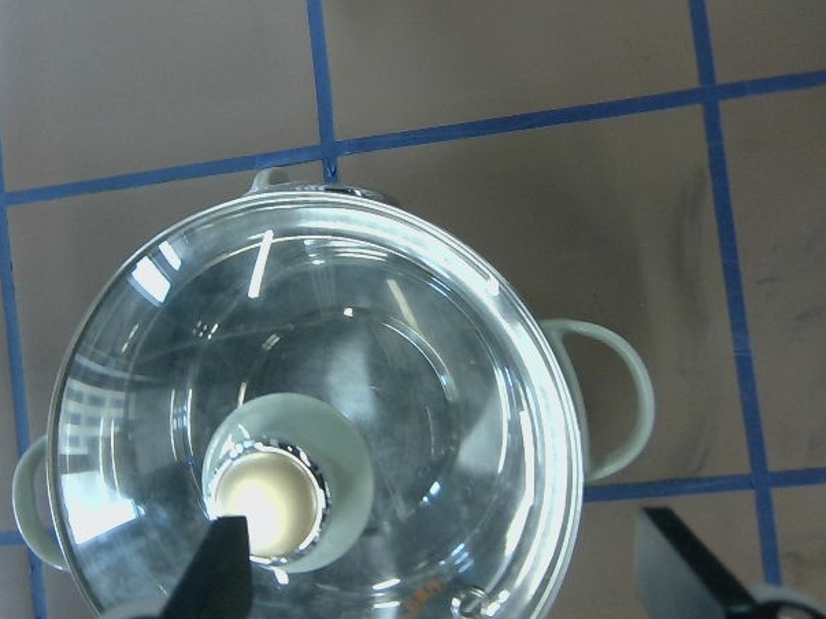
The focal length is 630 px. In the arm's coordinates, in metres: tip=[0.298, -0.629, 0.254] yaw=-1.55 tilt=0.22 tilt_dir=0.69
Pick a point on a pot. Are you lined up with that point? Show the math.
Pot: at (307, 364)
Going straight down, the gripper lands at: (461, 431)
Gap right in the picture ≈ -0.085 m
Gap up in the picture ≈ 0.034 m
Picture right, in the arm's axes = (cos(yaw), sin(yaw)) = (cos(-1.55), sin(-1.55)) = (0.021, -1.000)
Picture up, in the arm's axes = (-sin(yaw), cos(yaw)) = (1.000, 0.021)
Move = gap right * picture right + gap up * picture up = -0.085 * (0.021, -1.000) + 0.034 * (1.000, 0.021) = (0.032, 0.086) m
Target = tip + move = (0.298, -0.629) + (0.032, 0.086) = (0.330, -0.543) m
Length of the move = sqrt(0.032^2 + 0.086^2) = 0.092 m
Lined up (within 0.02 m)? 0.092 >= 0.02, so no
